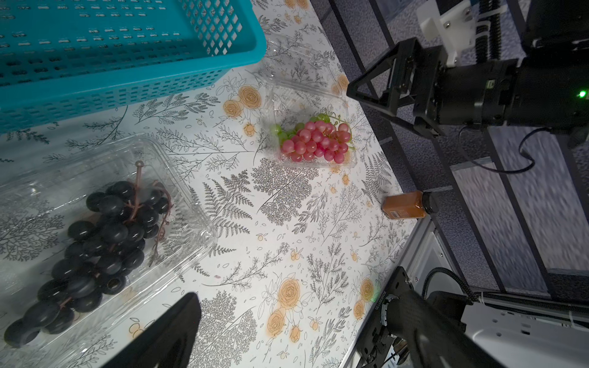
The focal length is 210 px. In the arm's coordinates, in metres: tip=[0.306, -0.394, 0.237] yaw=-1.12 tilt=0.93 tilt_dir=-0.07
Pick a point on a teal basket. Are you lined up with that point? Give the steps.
Teal basket: pixel (133, 79)
Spot straight below the gripper: (204, 269)
Error right in the picture ≈ -0.094 m
Error up in the picture ≈ 0.148 m
Picture right, in the arm's axes = (cos(yaw), sin(yaw)) = (cos(-1.12), sin(-1.12)) = (0.436, -0.900)
Picture up, in the arm's axes = (-sin(yaw), cos(yaw)) = (0.900, 0.436)
Move = error right · picture right + error up · picture up = -0.094 · (0.436, -0.900) + 0.148 · (0.900, 0.436) = (0.092, 0.149) m
New position = tip + move = (0.306, -0.394) + (0.092, 0.149) = (0.398, -0.245) m
Distance to move = √(0.092² + 0.149²) = 0.175 m
Lined up (within 0.02 m)? 0.175 ≥ 0.02, so no
